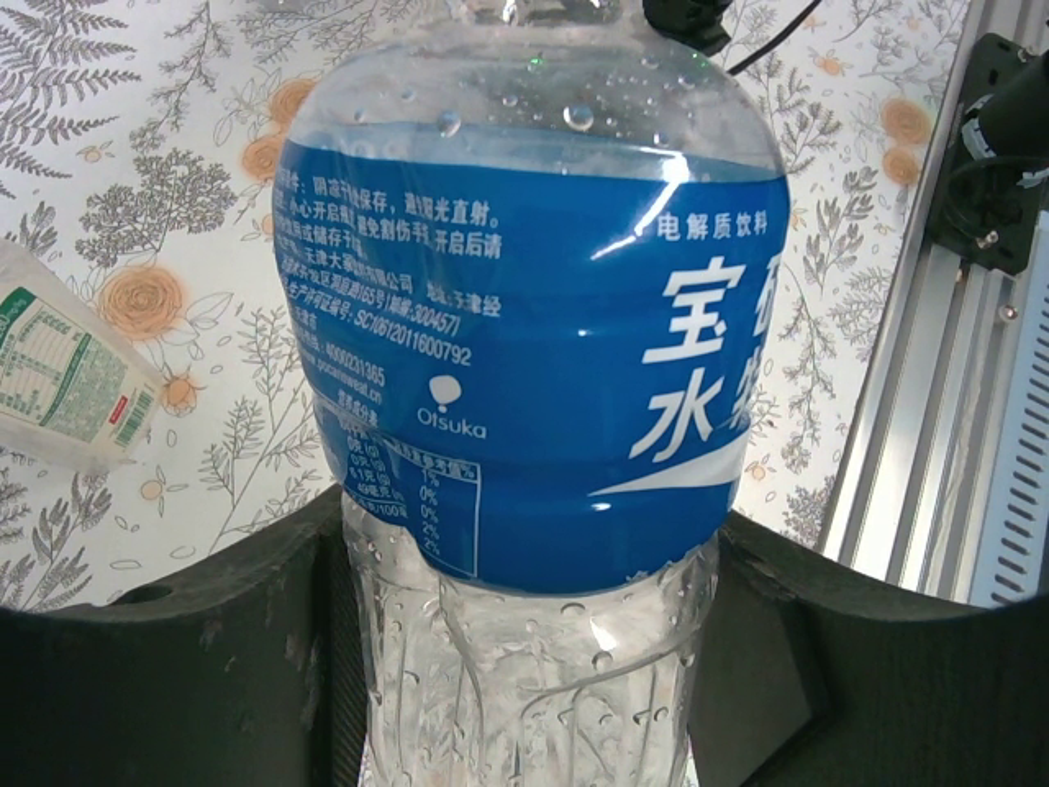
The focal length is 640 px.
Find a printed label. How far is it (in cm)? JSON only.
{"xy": [530, 345], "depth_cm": 5.9}
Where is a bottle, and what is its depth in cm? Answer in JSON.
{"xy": [533, 200], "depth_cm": 5.6}
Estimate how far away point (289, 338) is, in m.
0.334
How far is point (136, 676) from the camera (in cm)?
5.2
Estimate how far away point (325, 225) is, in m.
0.067
